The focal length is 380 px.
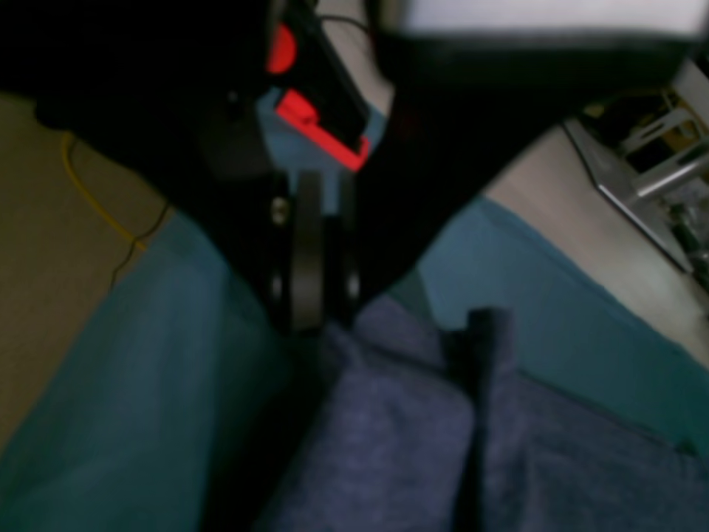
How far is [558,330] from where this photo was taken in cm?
27.7

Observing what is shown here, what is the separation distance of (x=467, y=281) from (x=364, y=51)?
0.243m

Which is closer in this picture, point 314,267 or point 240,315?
point 314,267

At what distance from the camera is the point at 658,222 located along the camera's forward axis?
0.765 m

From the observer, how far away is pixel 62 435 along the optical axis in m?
0.085

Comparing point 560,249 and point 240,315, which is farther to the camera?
point 560,249

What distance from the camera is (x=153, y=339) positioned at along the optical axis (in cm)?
10.6

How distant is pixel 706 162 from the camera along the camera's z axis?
2.343 ft

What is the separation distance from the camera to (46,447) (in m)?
0.083

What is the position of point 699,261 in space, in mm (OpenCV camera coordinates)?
(601, -9, 749)

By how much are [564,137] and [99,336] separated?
0.868 metres

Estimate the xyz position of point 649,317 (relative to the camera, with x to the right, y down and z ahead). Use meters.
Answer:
(0.298, 0.052, 0.432)

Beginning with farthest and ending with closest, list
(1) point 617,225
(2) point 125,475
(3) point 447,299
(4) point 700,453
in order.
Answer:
1. (1) point 617,225
2. (4) point 700,453
3. (3) point 447,299
4. (2) point 125,475

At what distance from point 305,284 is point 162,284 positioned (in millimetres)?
56

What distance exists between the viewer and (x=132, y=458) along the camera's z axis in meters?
0.090

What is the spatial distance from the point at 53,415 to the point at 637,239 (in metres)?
0.738

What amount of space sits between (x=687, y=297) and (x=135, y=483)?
74.8 centimetres

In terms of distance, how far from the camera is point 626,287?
438 millimetres

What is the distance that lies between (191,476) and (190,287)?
0.175 ft

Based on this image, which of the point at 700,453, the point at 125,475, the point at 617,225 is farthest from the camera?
the point at 617,225

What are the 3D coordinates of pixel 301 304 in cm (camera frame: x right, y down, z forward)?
(-1.3, 1.0, 9.0)

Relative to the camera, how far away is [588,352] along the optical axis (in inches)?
11.20

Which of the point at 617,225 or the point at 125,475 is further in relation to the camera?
the point at 617,225
